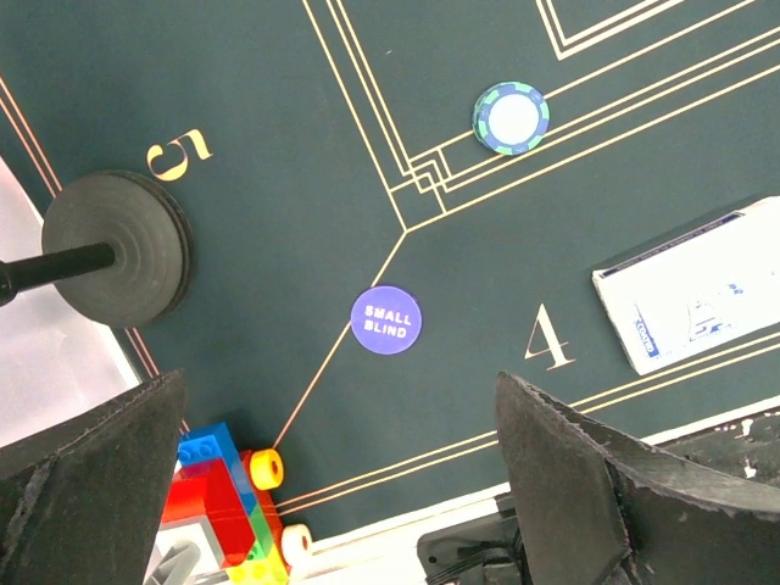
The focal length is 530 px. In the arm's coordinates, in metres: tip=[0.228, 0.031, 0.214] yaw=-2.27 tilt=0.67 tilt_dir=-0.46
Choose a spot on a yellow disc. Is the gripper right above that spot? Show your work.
Yellow disc: pixel (263, 468)
Where the gripper would land: (407, 275)
Error right in the picture: about -0.096 m
Error up in the picture: about -0.138 m
Picture right, in the arm's axes = (cos(yaw), sin(yaw)) = (cos(-2.27), sin(-2.27)) = (-0.644, -0.765)
Picture up, in the arm's axes = (-sin(yaw), cos(yaw)) = (0.765, -0.644)
Move = error right * picture right + error up * picture up = -0.096 * (-0.644, -0.765) + (-0.138) * (0.765, -0.644) = (-0.044, 0.162) m
Target = tip + move = (0.228, 0.031) + (-0.044, 0.162) = (0.184, 0.193) m
Length of the move = sqrt((-0.044)^2 + 0.162^2) = 0.168 m
Lined up (within 0.02 m)? 0.168 >= 0.02, so no
